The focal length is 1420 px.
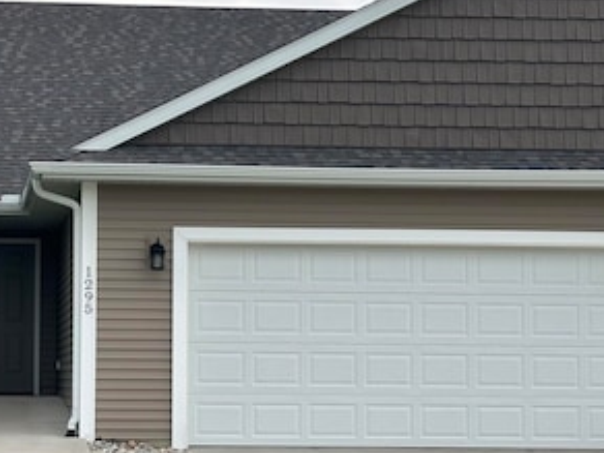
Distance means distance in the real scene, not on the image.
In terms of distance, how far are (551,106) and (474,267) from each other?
198 cm

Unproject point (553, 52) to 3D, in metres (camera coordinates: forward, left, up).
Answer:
(15.55, -2.66, 1.85)

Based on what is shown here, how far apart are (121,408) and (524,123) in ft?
17.2

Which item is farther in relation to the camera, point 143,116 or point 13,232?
point 13,232

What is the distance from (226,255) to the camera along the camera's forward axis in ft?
47.7

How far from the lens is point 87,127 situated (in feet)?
63.3

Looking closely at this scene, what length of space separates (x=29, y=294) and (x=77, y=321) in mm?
5645

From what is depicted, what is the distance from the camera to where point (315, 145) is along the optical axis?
14948mm

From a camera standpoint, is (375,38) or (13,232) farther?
(13,232)

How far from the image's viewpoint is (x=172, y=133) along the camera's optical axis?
1465 centimetres

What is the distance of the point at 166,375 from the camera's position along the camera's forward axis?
14.2 m

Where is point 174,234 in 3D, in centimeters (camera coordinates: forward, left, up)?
(1435, 129, -8)

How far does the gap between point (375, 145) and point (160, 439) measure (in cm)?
382

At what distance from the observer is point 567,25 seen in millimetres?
15579

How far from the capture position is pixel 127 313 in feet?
46.7

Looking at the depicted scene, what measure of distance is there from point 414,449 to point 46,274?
7.25 m

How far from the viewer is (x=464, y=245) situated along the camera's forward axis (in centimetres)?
1491

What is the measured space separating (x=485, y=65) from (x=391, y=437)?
13.4 feet

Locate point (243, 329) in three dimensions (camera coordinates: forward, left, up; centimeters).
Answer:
(1448, 60, -105)

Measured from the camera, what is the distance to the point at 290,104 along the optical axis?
14.9 metres

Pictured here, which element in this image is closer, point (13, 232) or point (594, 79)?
point (594, 79)
